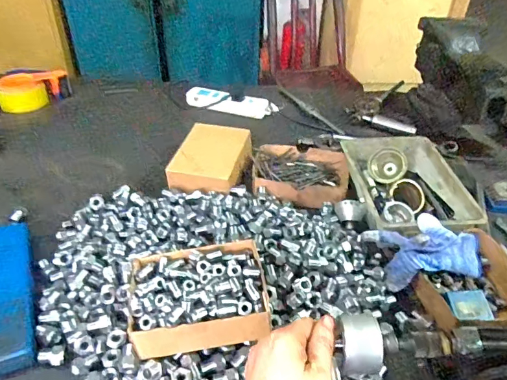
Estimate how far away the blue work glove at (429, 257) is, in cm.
59.8
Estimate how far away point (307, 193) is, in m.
0.742
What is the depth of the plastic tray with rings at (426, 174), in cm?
72.3
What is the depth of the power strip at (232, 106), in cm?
102.2
